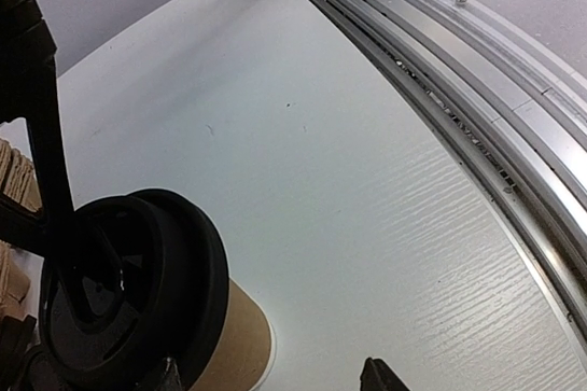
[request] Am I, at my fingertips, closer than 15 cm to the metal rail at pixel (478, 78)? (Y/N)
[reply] N
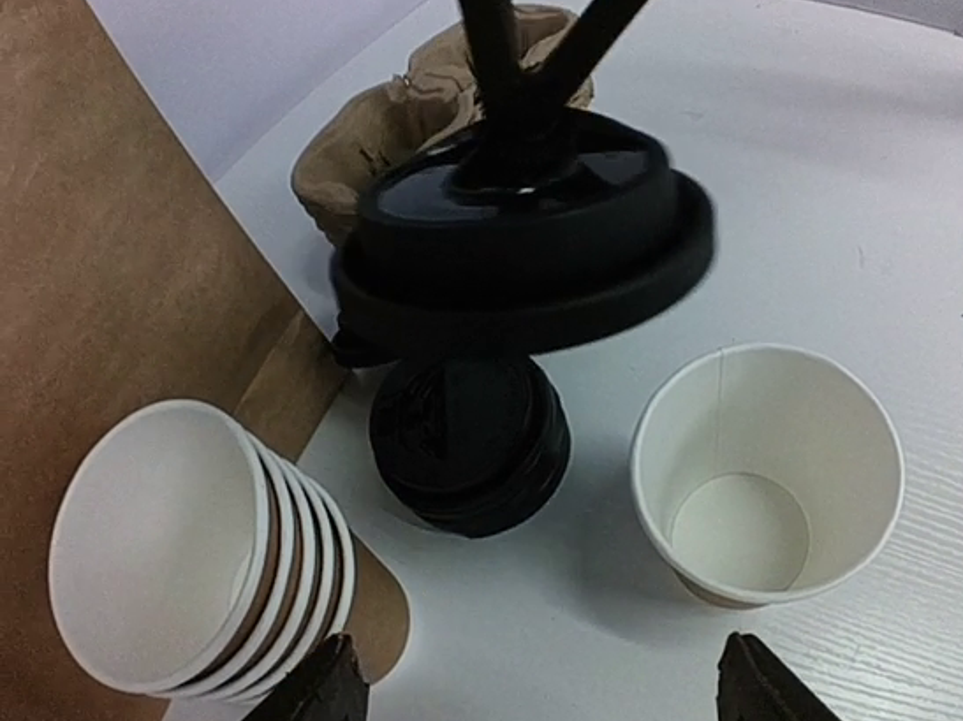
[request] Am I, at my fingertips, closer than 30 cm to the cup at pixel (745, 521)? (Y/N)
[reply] Y
